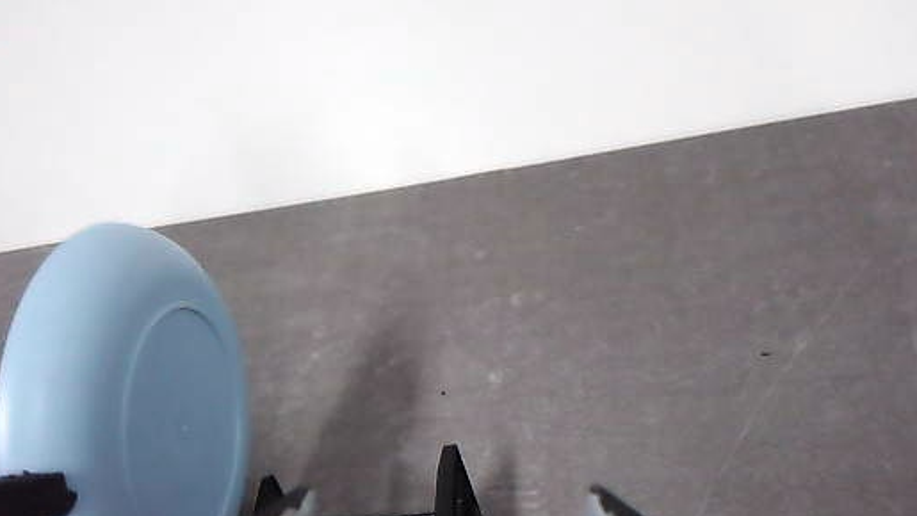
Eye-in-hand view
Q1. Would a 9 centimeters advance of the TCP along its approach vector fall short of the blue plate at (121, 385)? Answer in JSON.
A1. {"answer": true}

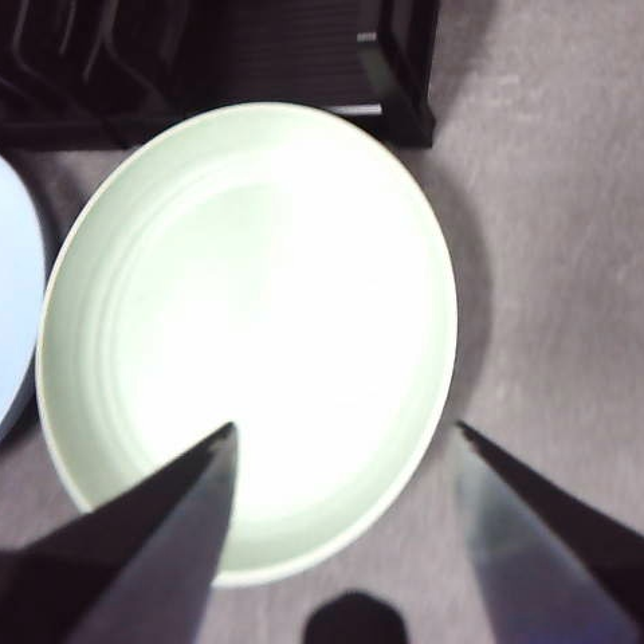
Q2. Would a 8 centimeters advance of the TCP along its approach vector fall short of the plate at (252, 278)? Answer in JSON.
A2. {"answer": true}

